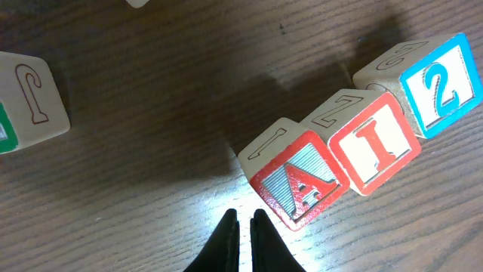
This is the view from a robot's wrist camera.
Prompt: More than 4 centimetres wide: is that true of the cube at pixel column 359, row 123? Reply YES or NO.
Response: NO

